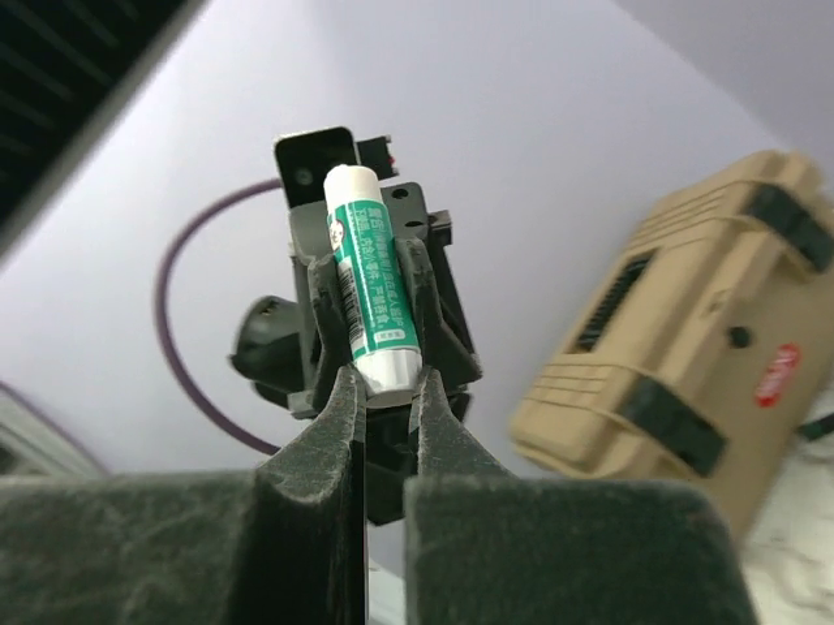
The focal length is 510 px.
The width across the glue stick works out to 18 mm.
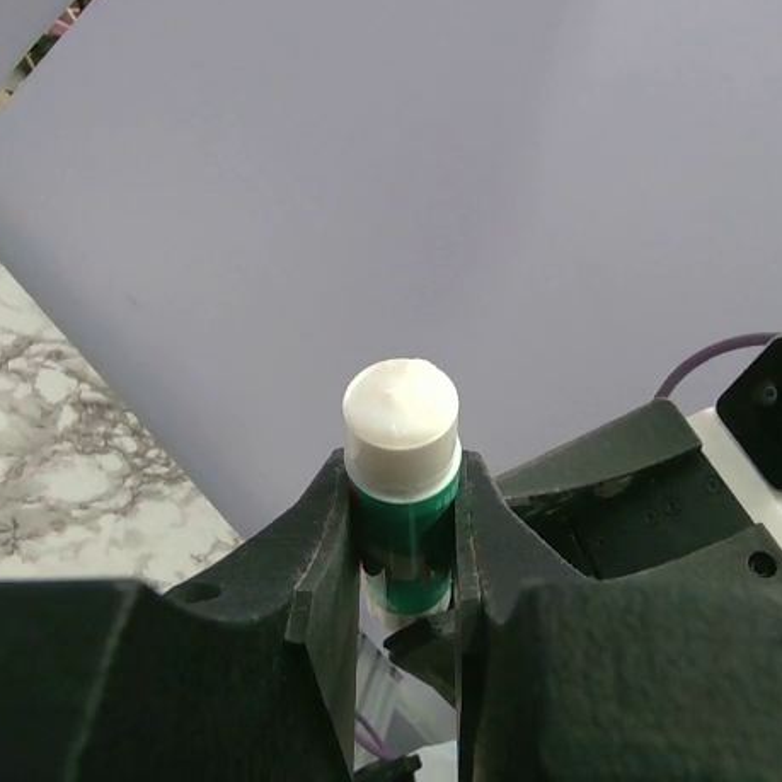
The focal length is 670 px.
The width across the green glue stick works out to 18 mm.
